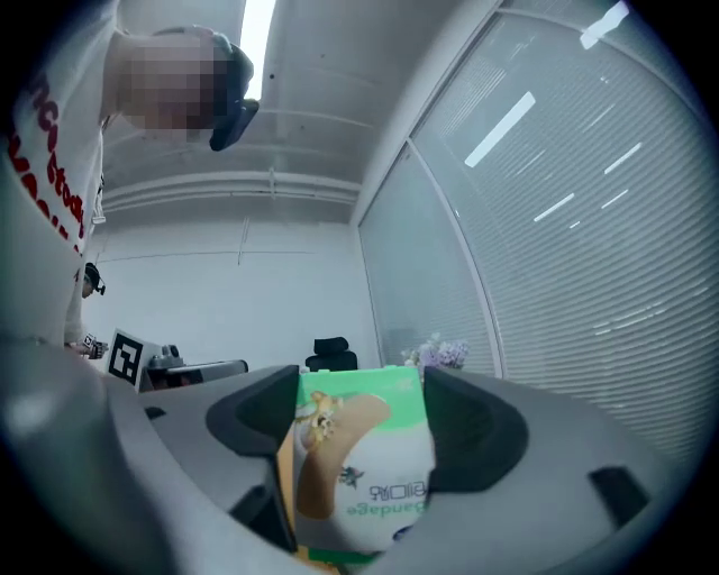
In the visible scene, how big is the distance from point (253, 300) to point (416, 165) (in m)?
1.687

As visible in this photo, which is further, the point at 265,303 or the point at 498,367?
the point at 265,303

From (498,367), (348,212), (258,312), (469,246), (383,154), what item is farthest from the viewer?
(348,212)

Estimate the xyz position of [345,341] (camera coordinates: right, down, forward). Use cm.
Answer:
(-15.3, 52.3, 152.4)

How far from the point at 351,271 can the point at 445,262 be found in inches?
45.26

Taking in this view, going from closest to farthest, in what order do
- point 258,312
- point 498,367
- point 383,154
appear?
point 498,367
point 383,154
point 258,312

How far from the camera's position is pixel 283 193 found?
4.949 feet

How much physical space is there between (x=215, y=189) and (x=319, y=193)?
1071 mm

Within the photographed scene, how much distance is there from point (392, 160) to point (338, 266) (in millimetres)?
1117

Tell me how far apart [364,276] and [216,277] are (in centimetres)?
147.6

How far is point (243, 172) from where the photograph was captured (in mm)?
1221

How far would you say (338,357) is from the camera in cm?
143.6

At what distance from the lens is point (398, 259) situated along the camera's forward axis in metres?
1.147

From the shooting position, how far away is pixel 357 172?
5.487 ft

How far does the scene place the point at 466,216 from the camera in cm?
63.6

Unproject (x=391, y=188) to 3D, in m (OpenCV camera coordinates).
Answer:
(0.223, -0.736, 1.163)

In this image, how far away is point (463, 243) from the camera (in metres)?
0.666

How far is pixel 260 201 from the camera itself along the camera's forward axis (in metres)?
1.766

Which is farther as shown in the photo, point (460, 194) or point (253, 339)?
point (253, 339)

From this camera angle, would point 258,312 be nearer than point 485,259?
No

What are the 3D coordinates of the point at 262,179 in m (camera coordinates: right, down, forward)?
(-0.934, -1.002, 1.302)

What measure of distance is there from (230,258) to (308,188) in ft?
3.526

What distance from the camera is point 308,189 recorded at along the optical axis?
5.134ft
